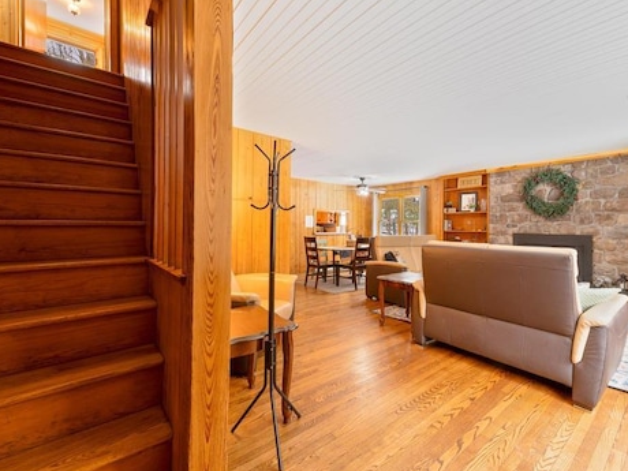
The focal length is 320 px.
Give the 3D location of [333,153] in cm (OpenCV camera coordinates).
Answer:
(40, -140, 539)

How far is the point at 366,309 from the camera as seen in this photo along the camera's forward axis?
4.60 m

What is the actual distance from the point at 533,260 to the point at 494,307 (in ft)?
1.78

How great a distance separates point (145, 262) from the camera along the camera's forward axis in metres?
1.81

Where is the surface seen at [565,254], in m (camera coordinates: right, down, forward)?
(1.77, 0.13, 1.99)

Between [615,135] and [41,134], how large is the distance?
5757 mm

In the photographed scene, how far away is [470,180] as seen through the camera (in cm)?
636

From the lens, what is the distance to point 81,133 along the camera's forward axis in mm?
2368

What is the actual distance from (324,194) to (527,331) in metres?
7.28

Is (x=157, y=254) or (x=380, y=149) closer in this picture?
(x=157, y=254)

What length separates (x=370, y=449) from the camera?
5.60 feet

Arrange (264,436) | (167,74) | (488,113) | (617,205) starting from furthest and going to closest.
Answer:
(617,205), (488,113), (264,436), (167,74)

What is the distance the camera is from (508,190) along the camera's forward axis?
5.61 meters

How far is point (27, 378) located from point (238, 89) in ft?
8.46

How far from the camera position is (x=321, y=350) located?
10.2 ft

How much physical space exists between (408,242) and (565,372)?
3870 mm

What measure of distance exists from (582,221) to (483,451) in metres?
4.80

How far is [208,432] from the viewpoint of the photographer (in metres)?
1.17

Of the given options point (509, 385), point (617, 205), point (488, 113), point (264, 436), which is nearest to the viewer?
point (264, 436)

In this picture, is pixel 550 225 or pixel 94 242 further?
pixel 550 225

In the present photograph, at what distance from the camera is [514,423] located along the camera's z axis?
182 cm

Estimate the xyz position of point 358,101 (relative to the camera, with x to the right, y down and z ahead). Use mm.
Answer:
(483, -1346, 3142)

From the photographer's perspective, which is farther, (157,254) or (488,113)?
(488,113)
